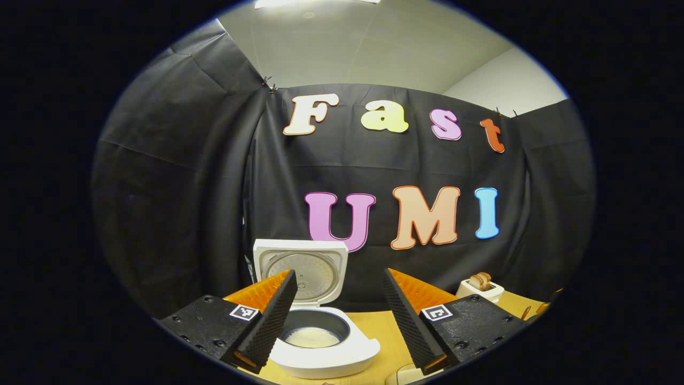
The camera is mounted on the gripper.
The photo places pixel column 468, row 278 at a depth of 61.2 cm.
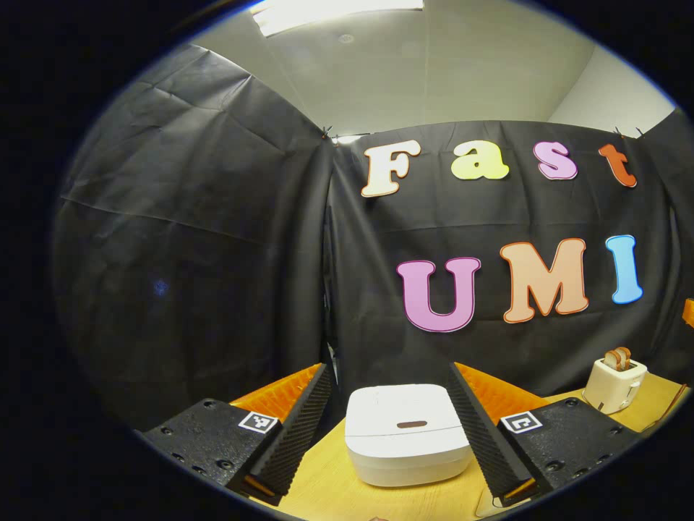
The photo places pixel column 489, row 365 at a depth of 63.4 cm.
